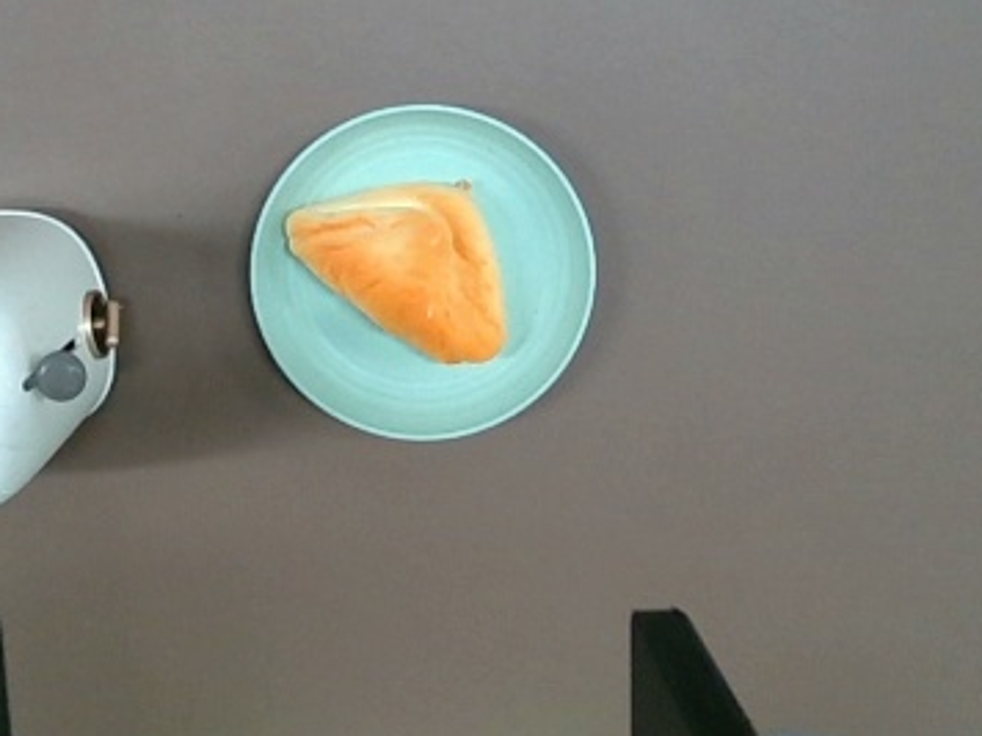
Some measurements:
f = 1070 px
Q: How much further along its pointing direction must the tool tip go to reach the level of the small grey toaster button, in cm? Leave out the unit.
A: 34.1
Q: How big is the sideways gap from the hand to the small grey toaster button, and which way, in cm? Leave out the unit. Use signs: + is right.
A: -14.9
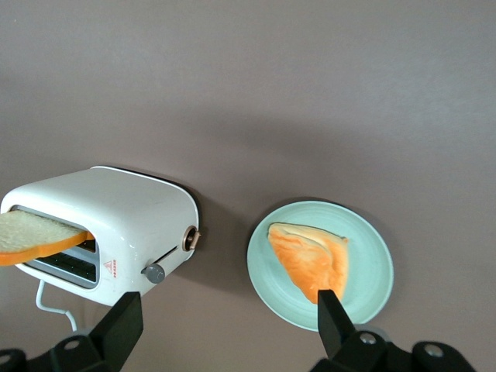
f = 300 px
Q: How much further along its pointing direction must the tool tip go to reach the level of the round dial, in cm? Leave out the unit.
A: 28.5
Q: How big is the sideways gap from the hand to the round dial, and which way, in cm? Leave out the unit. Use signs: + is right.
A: -8.3
